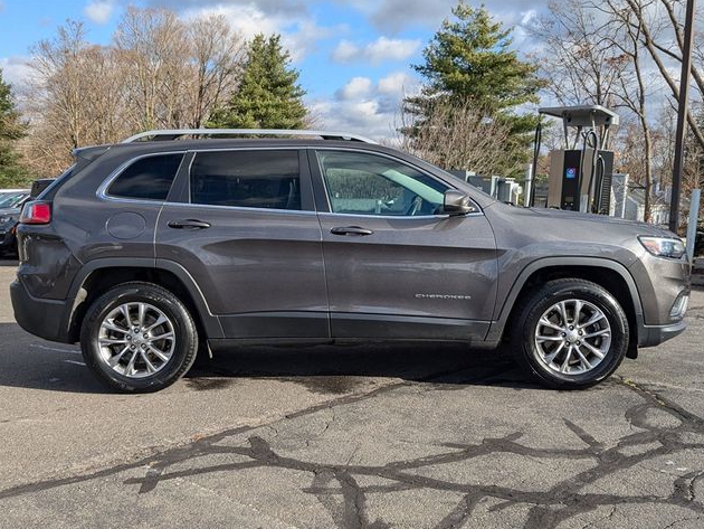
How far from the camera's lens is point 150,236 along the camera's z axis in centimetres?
461

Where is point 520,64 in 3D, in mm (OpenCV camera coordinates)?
(8886, -10568, 33507)

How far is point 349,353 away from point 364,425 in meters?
1.78

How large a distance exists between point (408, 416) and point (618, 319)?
1.75 meters

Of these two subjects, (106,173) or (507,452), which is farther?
(106,173)

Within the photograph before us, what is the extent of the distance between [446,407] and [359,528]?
1706 mm

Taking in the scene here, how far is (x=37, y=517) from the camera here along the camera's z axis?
9.82ft

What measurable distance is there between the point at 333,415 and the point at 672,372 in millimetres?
3016

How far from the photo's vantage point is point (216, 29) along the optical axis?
3978 centimetres

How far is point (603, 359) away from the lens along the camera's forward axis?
185 inches

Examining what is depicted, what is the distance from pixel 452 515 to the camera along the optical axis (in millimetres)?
3006

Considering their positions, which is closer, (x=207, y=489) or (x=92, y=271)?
(x=207, y=489)

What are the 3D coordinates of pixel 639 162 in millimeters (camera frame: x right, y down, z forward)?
(20493, -7242, 45186)

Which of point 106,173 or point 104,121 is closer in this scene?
point 106,173

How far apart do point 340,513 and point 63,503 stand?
4.50 ft

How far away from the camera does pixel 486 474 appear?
342cm

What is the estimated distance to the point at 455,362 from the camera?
219 inches

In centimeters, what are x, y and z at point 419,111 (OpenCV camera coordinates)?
(295, -668, 2766)

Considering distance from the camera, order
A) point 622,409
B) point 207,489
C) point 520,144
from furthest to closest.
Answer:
point 520,144
point 622,409
point 207,489

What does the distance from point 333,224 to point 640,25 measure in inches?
755

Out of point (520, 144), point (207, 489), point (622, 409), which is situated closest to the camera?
point (207, 489)

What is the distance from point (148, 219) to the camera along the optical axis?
4653mm

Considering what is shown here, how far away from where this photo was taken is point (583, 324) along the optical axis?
4.73 m
